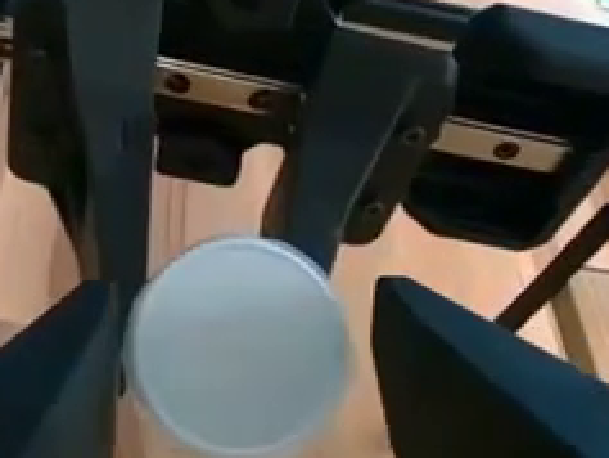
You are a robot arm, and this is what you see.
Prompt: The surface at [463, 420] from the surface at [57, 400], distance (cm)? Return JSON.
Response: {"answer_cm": 3.9}

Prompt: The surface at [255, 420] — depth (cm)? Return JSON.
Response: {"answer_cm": 10.5}

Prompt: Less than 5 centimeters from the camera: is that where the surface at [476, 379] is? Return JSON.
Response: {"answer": false}

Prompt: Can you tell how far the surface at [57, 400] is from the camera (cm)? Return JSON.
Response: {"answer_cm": 7.0}

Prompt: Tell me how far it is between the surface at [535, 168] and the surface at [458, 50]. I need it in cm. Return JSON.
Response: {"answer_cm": 3.6}

